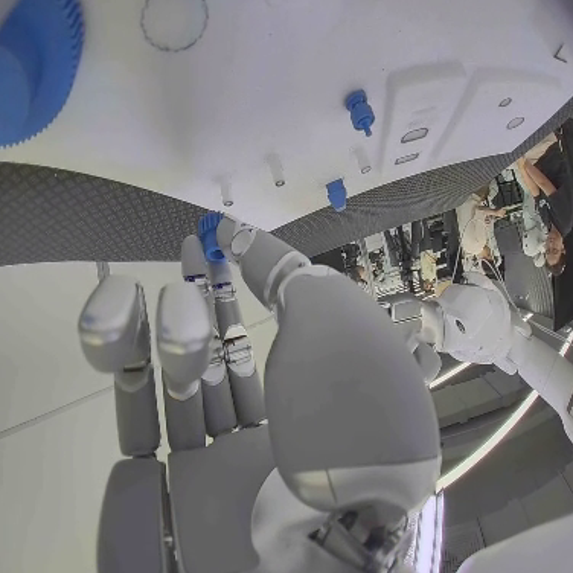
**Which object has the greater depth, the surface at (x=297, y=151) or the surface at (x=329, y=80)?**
the surface at (x=297, y=151)

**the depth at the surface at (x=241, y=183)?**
6.5 in

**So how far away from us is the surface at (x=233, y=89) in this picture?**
3.2 in

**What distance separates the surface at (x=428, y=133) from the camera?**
5.5 in

